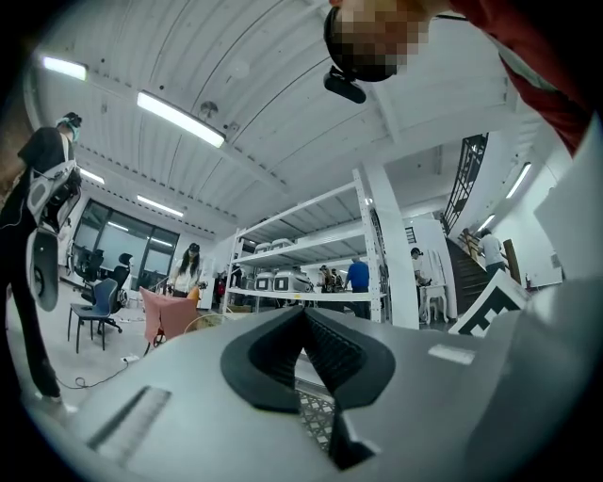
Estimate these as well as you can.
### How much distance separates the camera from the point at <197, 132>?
1.13 m.

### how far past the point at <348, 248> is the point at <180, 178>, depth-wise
0.97 m.

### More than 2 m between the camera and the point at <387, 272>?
No.

